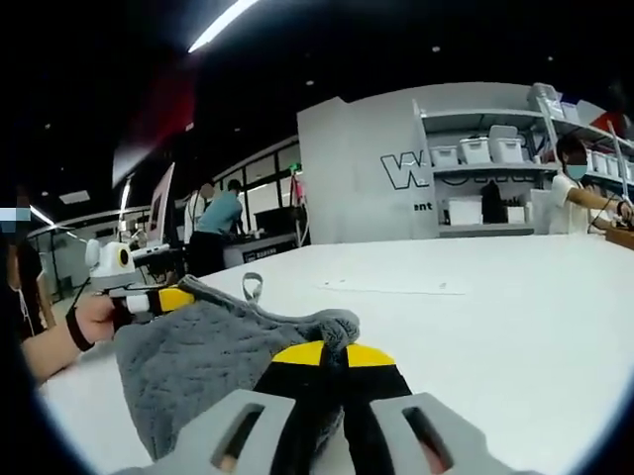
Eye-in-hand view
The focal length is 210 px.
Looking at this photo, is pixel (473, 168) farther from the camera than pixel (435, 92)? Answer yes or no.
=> No
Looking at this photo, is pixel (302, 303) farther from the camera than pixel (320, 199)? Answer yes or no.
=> No
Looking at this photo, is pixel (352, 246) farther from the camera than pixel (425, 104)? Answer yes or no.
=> No
